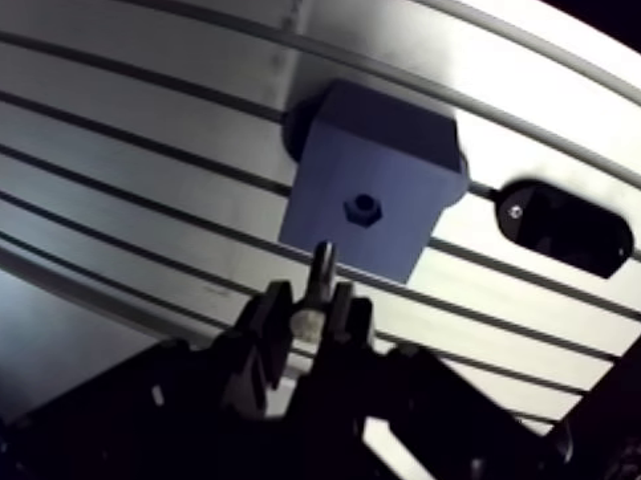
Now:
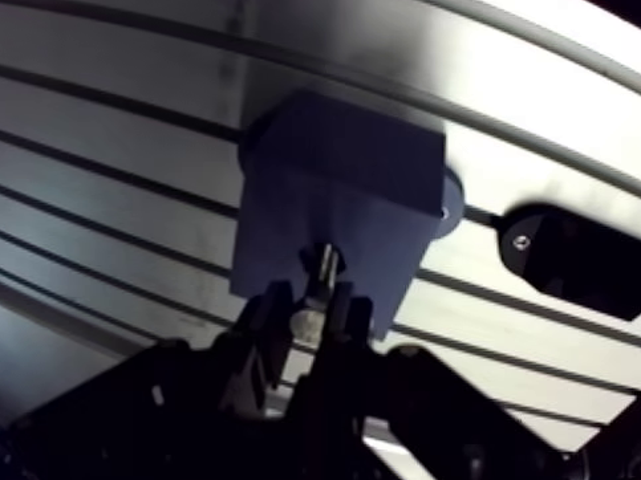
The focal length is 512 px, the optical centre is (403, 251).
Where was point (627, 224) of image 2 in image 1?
[602, 199]
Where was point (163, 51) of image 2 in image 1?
[222, 41]
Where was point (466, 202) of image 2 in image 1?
[470, 178]
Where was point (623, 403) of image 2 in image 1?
[601, 369]
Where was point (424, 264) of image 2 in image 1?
[434, 233]
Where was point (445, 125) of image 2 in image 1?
[455, 112]
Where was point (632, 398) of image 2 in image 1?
[610, 364]
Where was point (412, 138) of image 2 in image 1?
[429, 122]
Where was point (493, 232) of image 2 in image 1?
[491, 204]
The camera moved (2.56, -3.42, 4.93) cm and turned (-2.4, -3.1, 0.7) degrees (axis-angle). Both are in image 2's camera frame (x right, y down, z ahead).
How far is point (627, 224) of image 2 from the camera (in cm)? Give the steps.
Same point in image 1: (602, 199)
Lens distortion: too large to triangulate
Depth ≈ 25.9 cm
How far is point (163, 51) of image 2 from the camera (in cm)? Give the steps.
Same point in image 1: (222, 41)
Lens distortion: too large to triangulate
Depth ≈ 22.1 cm
